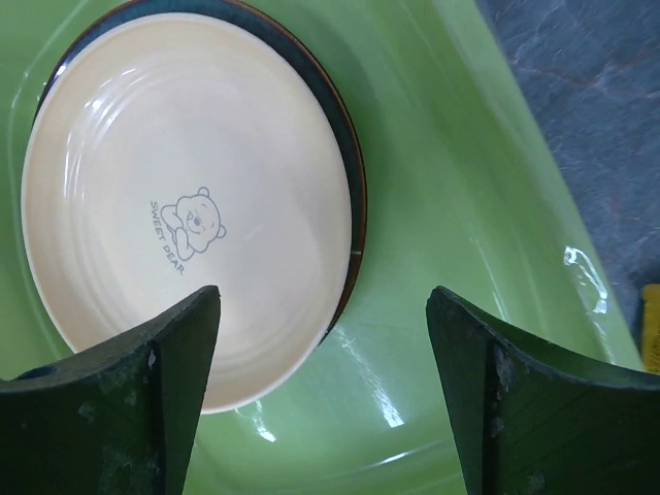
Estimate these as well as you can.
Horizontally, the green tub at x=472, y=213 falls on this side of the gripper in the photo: right
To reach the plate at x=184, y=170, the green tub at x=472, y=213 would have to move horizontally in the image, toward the left.
